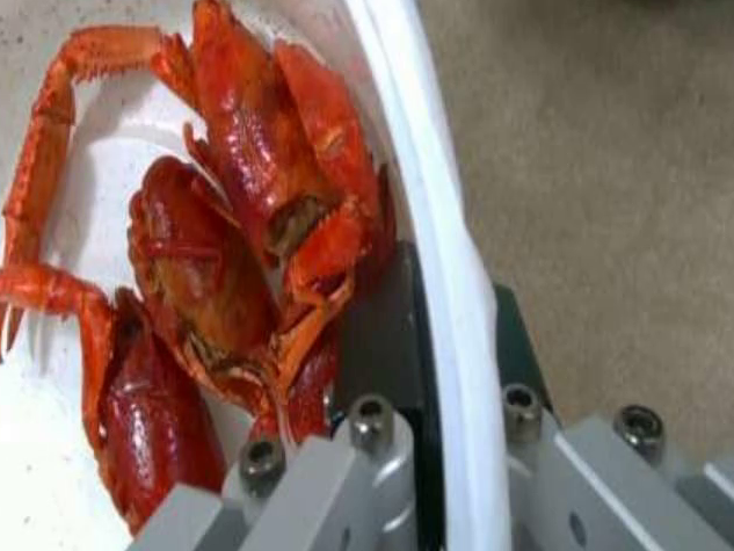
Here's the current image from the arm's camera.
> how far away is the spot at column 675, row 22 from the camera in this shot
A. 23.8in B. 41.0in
A.
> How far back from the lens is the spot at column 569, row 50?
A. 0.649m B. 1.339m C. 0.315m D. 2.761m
A.
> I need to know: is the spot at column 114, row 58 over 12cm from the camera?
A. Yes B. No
A.
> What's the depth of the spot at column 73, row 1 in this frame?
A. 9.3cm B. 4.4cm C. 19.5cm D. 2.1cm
C.
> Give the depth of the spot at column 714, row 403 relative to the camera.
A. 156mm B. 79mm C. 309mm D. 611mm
D.
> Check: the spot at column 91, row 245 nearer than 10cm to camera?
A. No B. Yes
A.
